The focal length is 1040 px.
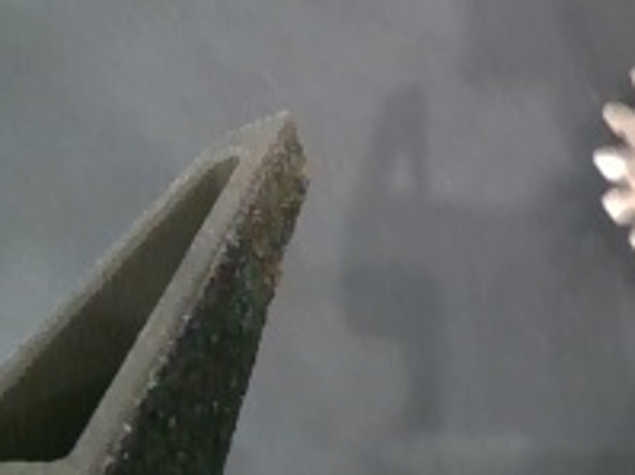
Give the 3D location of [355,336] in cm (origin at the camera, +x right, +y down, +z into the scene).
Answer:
(0.9, 2.1, 22.5)

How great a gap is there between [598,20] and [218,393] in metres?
0.119

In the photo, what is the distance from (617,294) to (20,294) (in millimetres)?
129

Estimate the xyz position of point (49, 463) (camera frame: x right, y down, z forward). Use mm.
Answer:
(-19, 16, 84)

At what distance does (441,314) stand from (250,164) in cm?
10.9

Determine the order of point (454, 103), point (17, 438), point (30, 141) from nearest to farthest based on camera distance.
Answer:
point (17, 438), point (454, 103), point (30, 141)

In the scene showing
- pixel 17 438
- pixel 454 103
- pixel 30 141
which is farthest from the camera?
pixel 30 141

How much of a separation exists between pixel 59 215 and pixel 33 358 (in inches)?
5.91

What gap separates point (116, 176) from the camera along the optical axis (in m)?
0.234

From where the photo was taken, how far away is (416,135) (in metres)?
0.210

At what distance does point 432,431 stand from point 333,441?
2.2 centimetres

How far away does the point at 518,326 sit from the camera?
21.3 centimetres

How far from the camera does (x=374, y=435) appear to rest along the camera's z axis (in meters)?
0.230

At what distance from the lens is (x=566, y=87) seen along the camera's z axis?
0.198 metres

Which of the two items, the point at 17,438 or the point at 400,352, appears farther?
the point at 400,352

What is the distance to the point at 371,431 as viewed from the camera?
23.0 centimetres

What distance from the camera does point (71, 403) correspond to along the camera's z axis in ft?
0.311

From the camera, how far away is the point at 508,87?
0.201m

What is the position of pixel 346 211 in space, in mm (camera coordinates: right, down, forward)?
(7, -5, 219)

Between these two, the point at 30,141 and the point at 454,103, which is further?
the point at 30,141

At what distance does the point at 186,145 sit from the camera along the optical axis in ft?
0.744
